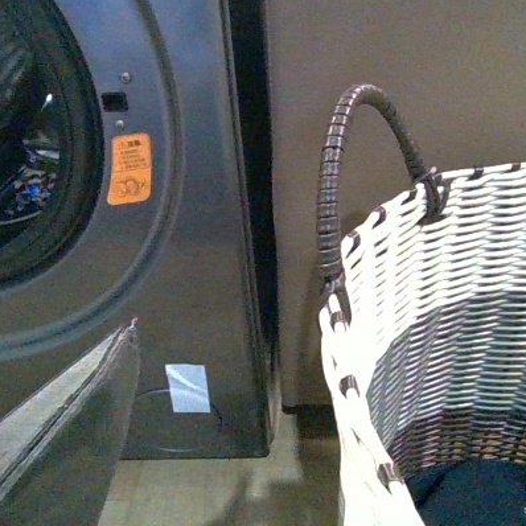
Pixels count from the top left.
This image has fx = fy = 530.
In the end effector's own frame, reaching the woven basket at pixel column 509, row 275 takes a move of 16.8 cm right, 19.4 cm down and 27.9 cm forward.
